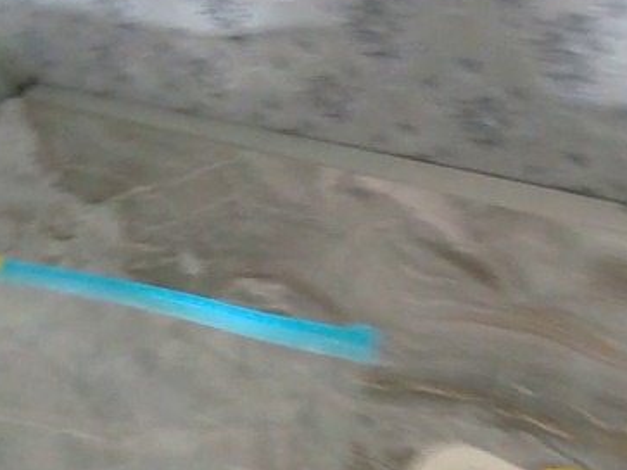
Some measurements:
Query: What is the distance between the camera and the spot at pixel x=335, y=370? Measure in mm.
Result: Somewhere near 387 millimeters.
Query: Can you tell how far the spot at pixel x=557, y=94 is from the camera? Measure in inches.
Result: Roughly 14.2 inches from the viewpoint.
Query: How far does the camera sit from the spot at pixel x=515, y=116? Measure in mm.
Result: I'd estimate 391 millimeters.
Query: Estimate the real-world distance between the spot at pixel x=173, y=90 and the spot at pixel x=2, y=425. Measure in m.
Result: Somewhere around 0.294 meters.
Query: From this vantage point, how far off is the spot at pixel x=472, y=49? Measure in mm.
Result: Depth: 366 millimeters.
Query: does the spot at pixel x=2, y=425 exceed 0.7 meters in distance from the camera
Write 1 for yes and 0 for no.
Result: 0
